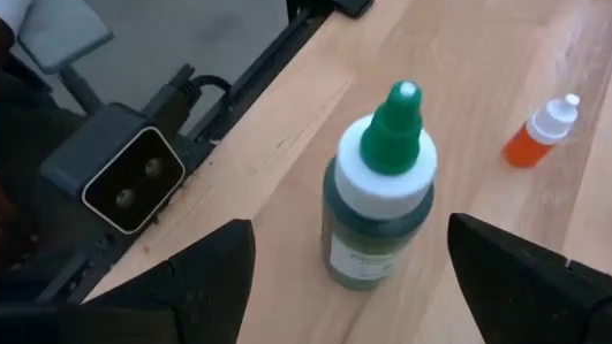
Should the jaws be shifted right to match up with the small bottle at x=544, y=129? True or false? true
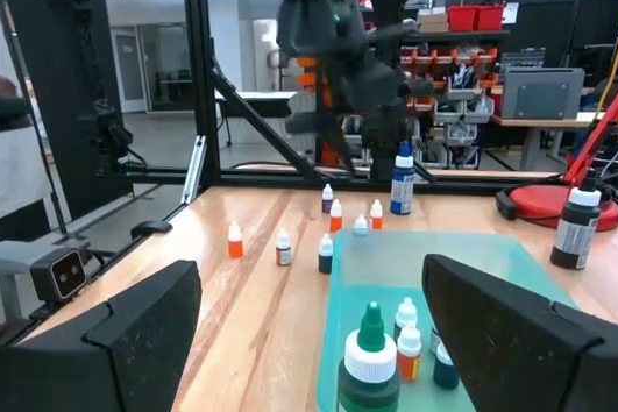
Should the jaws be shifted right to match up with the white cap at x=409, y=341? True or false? true
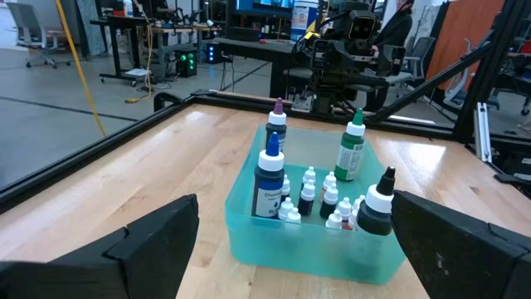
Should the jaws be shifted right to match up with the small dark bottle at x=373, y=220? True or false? true
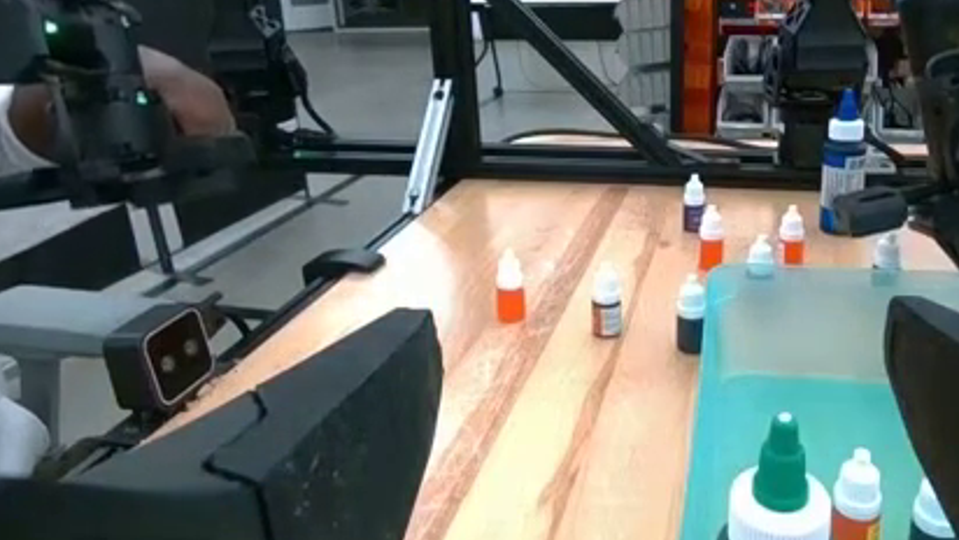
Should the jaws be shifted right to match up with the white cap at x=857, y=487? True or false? true
